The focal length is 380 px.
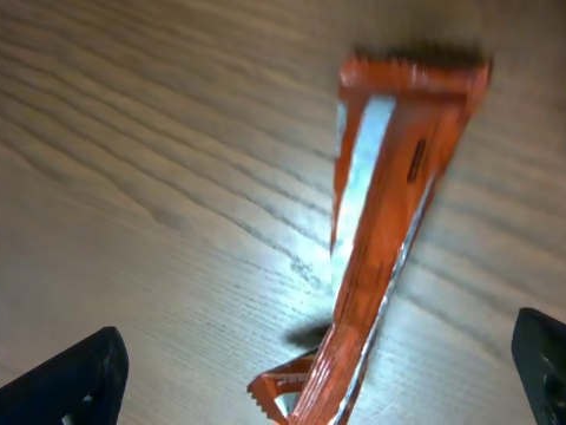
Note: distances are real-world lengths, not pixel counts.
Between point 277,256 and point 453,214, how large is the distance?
0.083m

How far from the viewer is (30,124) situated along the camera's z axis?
22.7cm

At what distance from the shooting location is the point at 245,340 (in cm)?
21.3

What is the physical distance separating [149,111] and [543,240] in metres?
0.181

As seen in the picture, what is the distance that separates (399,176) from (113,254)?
180 mm

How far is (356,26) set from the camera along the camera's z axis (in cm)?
14.0

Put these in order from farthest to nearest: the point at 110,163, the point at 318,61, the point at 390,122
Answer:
the point at 110,163, the point at 318,61, the point at 390,122

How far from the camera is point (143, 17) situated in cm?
17.5

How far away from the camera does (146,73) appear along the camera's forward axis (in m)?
0.184

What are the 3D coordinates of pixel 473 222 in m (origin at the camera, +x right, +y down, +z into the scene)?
(0.074, 0.004, 0.144)

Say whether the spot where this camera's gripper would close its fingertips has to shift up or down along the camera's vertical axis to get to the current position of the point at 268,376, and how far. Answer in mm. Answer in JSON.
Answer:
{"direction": "down", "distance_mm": 44}

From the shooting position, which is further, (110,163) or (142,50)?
(110,163)

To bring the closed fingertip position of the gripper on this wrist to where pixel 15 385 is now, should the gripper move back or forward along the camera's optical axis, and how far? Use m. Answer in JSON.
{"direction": "back", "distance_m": 0.024}

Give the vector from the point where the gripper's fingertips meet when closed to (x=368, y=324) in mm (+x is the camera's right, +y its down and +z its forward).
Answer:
(24, 5, 40)

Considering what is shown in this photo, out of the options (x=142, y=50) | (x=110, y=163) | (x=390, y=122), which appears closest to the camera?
(x=390, y=122)

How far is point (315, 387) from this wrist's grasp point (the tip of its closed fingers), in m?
0.063

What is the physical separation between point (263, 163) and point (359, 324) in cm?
8.1

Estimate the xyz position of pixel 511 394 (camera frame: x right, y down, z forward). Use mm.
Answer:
(100, 80, 160)

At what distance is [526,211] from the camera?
0.444 ft

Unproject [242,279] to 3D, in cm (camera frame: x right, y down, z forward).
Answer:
(-2.1, 3.4, 20.0)

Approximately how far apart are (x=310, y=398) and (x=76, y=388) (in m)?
0.095

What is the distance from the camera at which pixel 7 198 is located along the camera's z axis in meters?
0.258

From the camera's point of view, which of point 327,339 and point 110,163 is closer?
point 327,339

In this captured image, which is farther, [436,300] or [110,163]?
[110,163]

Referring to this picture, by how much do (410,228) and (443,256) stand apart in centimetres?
3.6

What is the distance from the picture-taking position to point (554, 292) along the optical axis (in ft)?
0.458

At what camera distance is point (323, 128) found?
157 millimetres
